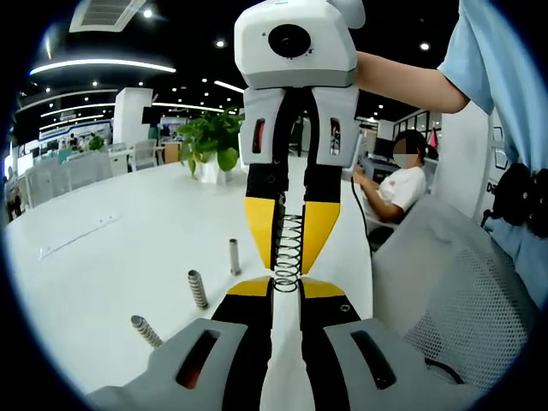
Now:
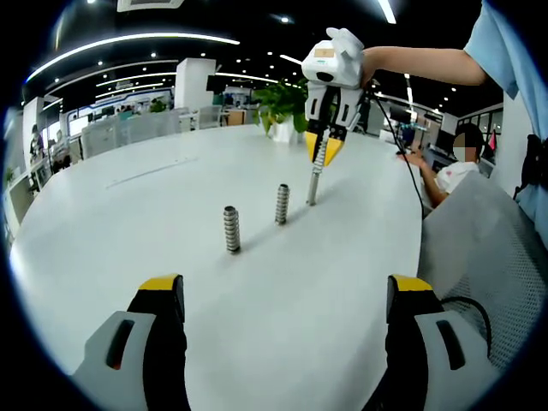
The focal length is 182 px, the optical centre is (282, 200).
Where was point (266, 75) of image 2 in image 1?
[201, 103]
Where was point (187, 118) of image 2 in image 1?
[123, 155]
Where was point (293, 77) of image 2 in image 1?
[227, 103]
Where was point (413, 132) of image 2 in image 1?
hidden
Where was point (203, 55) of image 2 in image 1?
[141, 84]
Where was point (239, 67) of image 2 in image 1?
[175, 96]
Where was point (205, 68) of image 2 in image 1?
[142, 99]
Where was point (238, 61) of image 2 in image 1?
[174, 90]
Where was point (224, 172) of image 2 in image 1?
[146, 235]
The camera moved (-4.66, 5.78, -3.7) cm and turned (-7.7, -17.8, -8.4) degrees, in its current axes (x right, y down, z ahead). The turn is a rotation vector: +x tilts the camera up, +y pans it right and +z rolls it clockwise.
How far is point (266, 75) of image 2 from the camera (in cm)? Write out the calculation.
Match in image 1: (201, 103)
Lens distortion: too large to triangulate
Estimated depth: about 532.4 cm
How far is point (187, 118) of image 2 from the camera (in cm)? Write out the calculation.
Match in image 1: (123, 155)
Lens distortion: too large to triangulate
Estimated depth: about 256.9 cm
